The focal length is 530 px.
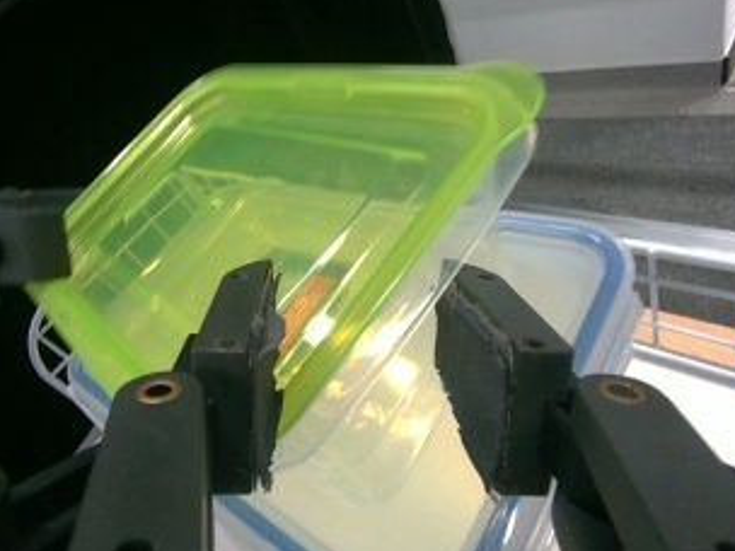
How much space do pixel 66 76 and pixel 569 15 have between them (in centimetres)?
130.7

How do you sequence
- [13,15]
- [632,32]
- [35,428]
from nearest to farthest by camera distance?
[13,15] → [35,428] → [632,32]

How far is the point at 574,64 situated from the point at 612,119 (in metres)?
0.214

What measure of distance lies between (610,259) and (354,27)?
139.1 centimetres

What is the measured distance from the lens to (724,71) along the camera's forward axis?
147.4 cm

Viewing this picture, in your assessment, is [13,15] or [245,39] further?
[245,39]

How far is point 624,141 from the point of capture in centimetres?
151.5

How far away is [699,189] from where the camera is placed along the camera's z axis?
1347 millimetres

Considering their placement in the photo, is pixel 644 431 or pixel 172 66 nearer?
pixel 644 431

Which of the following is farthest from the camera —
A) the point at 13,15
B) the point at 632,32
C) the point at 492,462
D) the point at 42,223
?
the point at 632,32

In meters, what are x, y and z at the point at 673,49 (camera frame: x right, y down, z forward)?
(0.804, -0.600, 1.473)

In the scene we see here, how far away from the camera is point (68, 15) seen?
2.945 feet

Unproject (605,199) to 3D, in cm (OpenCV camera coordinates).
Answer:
(61.7, -20.0, 144.1)

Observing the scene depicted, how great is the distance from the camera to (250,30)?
118.8cm

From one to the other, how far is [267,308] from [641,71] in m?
1.784

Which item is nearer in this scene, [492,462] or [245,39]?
[492,462]

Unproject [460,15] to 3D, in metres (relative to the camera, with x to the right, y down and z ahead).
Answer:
(0.286, -0.811, 1.669)

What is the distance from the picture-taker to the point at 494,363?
84mm

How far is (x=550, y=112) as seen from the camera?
1685 millimetres

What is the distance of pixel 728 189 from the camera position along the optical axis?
1.317 meters

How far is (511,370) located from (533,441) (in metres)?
0.012

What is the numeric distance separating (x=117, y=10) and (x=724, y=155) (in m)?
1.422

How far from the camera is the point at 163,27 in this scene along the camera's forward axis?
103.7 cm
